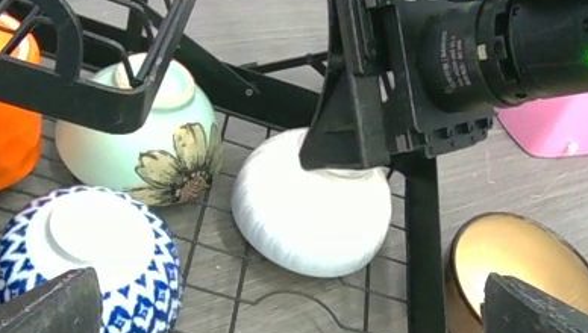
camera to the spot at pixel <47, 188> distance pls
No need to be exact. approximately 46 cm
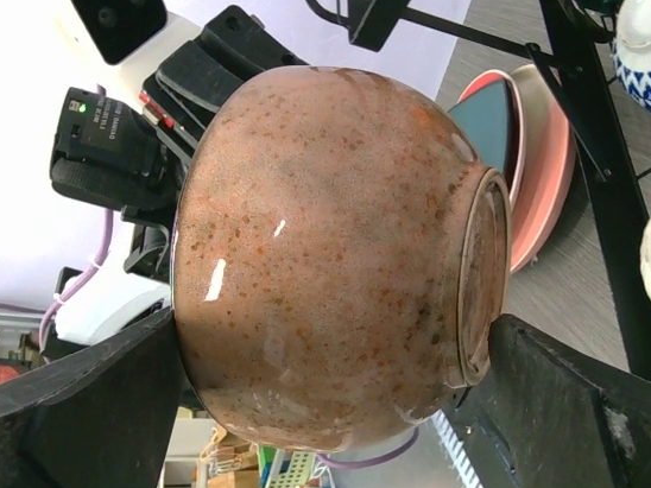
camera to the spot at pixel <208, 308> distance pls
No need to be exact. approximately 12 cm
